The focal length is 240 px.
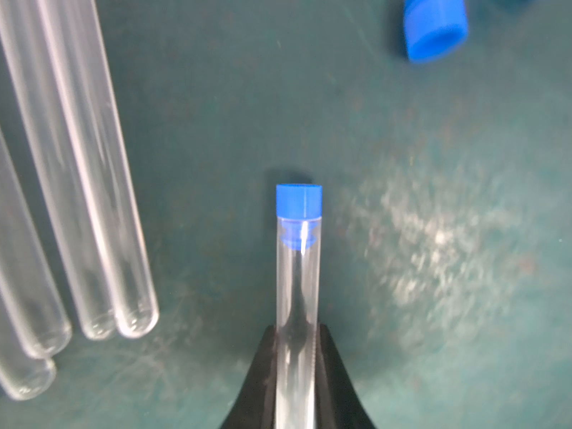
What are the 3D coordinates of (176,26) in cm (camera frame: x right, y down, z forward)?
(-3.7, -6.0, 8.1)

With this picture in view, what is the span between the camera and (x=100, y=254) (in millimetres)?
98

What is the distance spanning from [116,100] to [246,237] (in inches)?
2.57

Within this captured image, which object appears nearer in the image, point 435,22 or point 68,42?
point 435,22

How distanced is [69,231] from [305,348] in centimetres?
10.0

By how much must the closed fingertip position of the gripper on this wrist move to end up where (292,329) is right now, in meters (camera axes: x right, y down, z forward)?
(-0.002, -0.011, -0.011)

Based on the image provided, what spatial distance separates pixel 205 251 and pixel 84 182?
0.052m

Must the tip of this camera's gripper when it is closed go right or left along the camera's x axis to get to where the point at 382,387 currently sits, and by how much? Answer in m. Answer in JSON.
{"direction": "right", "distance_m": 0.035}

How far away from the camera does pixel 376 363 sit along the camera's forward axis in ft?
0.314

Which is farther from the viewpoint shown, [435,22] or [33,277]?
[33,277]

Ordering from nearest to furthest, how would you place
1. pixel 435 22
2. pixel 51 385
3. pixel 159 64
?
pixel 435 22, pixel 159 64, pixel 51 385

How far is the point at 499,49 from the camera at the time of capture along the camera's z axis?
0.237 feet

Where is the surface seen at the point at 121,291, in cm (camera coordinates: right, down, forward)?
(-6.6, 2.9, 10.0)

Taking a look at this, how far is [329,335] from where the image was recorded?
8.8cm

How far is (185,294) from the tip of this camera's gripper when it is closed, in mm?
48

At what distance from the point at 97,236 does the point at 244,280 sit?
6.0 cm

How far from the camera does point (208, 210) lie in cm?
9.1

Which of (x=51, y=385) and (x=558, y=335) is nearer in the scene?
(x=558, y=335)

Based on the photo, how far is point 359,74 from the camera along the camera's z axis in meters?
0.078

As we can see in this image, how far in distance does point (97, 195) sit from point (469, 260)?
0.140 metres

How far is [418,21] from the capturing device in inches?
2.60

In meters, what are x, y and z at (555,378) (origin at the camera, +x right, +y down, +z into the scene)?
(0.104, 0.059, 0.089)

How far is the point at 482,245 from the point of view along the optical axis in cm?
8.3

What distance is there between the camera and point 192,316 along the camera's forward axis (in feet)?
0.329

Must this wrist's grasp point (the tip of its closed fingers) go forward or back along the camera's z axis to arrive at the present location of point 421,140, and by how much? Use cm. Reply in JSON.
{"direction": "back", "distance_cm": 1.7}

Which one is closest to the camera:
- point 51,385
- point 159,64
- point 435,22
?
point 435,22

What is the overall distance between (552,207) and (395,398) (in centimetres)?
8.9
